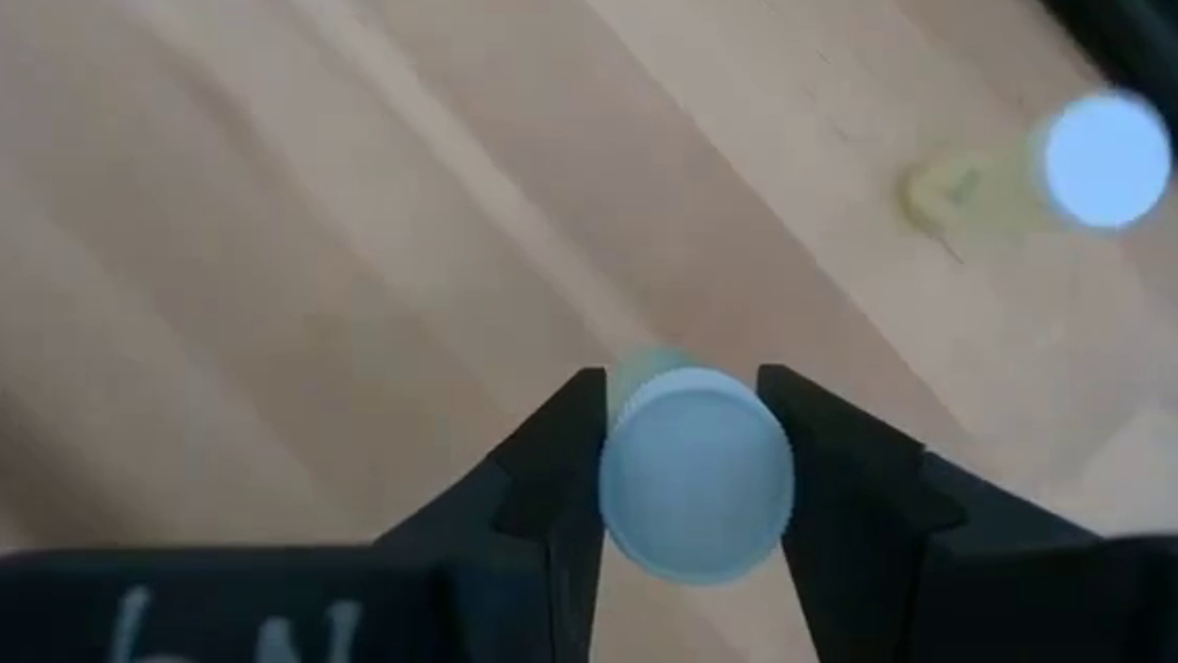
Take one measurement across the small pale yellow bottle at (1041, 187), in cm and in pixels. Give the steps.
Actual span ≈ 6.1 cm
Edges: (935, 232), (1167, 135)
Span in pixels = sqrt((1167 - 935)^2 + (232 - 135)^2) = 251 px
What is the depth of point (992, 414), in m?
0.189
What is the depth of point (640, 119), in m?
0.182
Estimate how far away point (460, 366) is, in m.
0.181
